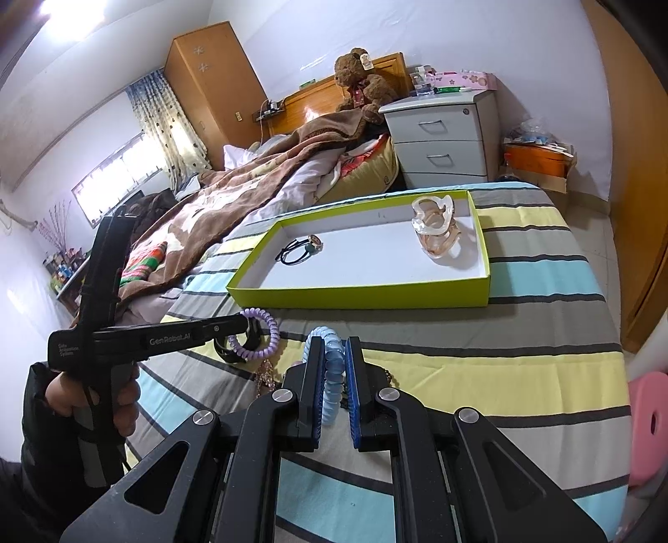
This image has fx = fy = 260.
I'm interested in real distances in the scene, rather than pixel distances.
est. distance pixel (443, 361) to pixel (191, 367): 269 millimetres
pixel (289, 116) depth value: 1793 millimetres
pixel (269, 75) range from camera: 1680 millimetres
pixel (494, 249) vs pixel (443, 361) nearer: pixel (443, 361)
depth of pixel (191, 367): 262 millimetres
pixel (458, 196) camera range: 269 millimetres
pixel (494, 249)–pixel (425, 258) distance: 77 millimetres
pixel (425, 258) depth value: 253 millimetres
